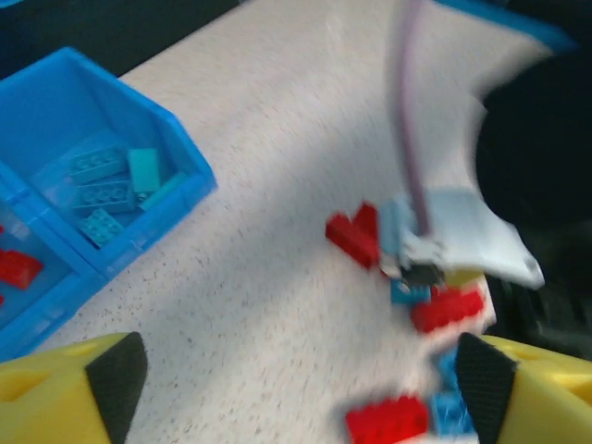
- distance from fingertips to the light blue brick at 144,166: 38.4 cm
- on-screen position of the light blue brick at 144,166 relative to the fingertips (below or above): above
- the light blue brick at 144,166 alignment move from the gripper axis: 18.4 cm to the left / 6.0 cm down
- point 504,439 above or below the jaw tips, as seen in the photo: below
